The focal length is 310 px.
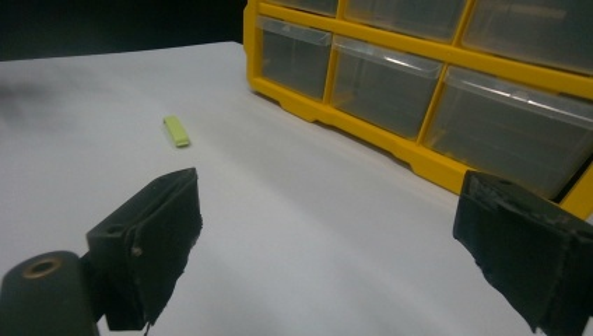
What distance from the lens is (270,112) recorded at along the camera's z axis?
1.295 ft

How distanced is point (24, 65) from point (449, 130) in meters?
0.59

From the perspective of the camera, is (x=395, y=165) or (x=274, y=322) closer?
(x=274, y=322)

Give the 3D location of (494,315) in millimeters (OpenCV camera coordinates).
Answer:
(119, 89, 181)

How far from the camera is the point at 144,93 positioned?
410 millimetres

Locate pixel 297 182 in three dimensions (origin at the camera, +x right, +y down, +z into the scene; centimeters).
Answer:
(0.1, 1.4, 27.4)

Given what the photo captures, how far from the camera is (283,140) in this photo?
13.27 inches

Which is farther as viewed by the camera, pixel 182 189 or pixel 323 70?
pixel 323 70

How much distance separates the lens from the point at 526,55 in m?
0.22

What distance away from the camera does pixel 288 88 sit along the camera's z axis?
1.306 ft

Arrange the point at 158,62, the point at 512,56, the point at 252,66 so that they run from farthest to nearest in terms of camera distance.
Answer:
the point at 158,62 → the point at 252,66 → the point at 512,56

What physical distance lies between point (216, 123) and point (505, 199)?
32.1 cm

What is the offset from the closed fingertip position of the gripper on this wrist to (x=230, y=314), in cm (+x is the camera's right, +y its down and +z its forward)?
(-4.5, 7.5, 5.6)

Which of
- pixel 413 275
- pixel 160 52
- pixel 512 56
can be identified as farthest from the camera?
pixel 160 52

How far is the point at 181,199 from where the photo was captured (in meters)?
0.08

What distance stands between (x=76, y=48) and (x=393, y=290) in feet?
2.02

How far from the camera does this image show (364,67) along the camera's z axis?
31.6cm

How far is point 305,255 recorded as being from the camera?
20.7 cm

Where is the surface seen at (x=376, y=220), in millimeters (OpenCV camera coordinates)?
(65, 42, 243)

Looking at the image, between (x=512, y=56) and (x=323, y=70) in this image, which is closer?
(x=512, y=56)

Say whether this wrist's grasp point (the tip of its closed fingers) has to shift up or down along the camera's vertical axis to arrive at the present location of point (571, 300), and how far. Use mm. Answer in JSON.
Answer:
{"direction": "down", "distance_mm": 19}

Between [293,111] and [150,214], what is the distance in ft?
1.09

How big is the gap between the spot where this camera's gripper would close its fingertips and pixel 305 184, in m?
0.16

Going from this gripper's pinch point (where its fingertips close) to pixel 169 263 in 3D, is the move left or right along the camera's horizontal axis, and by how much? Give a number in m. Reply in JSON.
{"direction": "left", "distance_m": 0.041}

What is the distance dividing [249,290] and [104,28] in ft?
1.86

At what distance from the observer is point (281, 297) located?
179 millimetres

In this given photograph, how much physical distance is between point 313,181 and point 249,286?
0.12 m
